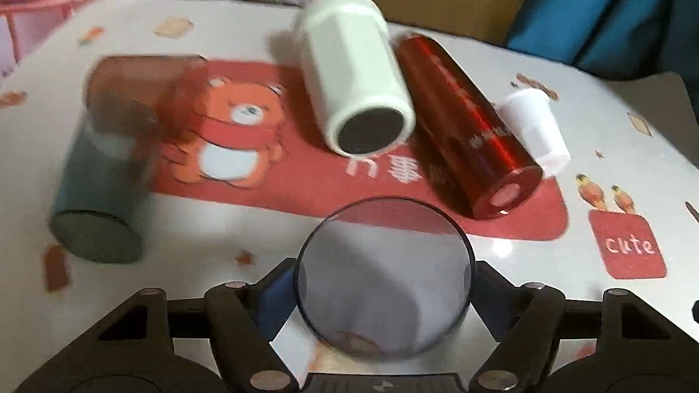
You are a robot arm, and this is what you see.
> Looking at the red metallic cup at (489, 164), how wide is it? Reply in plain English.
Around 5.7 centimeters, I'd say.
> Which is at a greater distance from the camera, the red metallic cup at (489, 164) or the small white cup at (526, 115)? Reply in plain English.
That's the small white cup.
